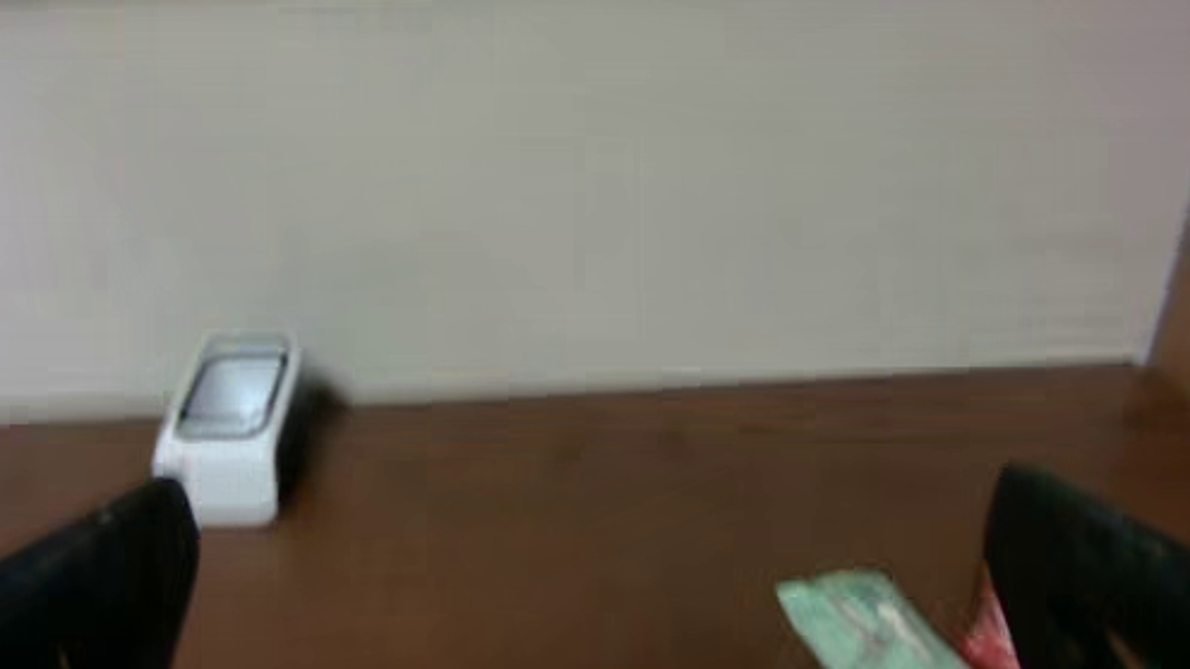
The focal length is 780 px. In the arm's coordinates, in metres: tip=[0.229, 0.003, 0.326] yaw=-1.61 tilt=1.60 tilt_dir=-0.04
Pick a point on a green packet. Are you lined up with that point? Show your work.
Green packet: at (881, 653)
Where the gripper would land if lowered vertically: below the image
Gap right in the image ≈ 0.150 m
Gap up in the image ≈ 0.228 m
Image right, in the arm's axes = (cos(yaw), sin(yaw)) = (cos(-1.61), sin(-1.61)) = (-0.039, -0.999)
Image up, in the arm's axes = (-sin(yaw), cos(yaw)) = (0.999, -0.039)
Move = gap right × image right + gap up × image up = 0.150 × (-0.039, -0.999) + 0.228 × (0.999, -0.039) = (0.222, -0.159) m
New position = tip + move = (0.229, 0.003) + (0.222, -0.159) = (0.451, -0.156) m
Length of the move = √(0.222² + (-0.159)²) = 0.273 m
Lined up (within 0.02 m)? 0.273 ≥ 0.02, so no
